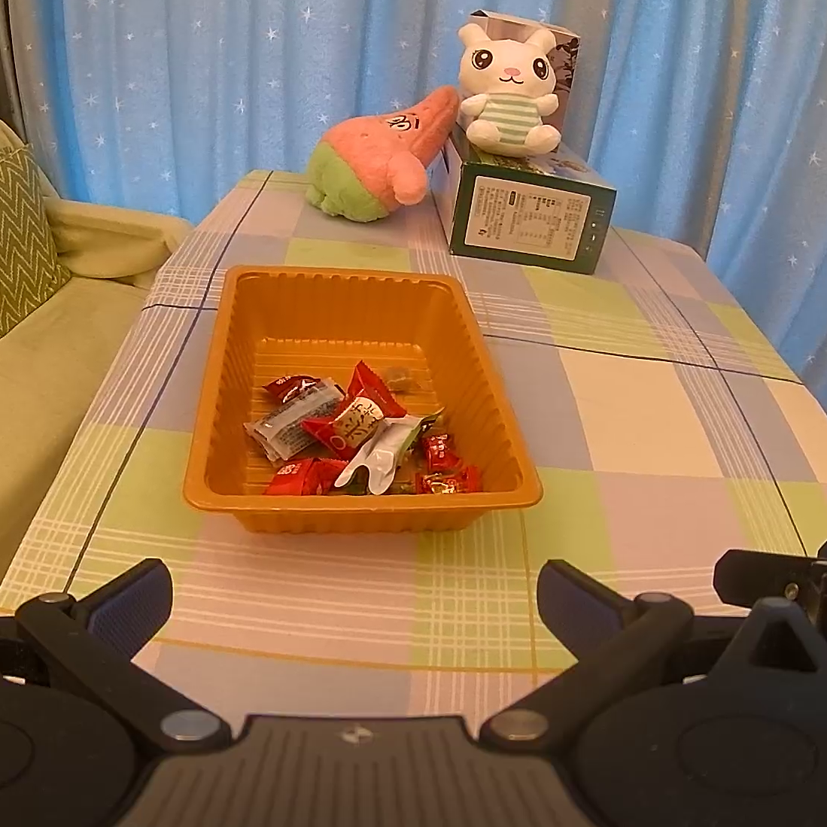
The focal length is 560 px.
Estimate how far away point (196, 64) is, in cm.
97.9
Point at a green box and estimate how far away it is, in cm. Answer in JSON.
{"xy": [529, 220], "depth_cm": 64.9}
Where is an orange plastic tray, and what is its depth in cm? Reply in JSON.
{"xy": [363, 287], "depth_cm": 50.6}
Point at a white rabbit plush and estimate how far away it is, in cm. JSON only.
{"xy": [510, 88], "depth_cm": 57.5}
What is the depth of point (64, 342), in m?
1.032
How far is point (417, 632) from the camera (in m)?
0.329
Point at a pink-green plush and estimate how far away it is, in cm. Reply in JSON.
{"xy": [378, 163], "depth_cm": 66.6}
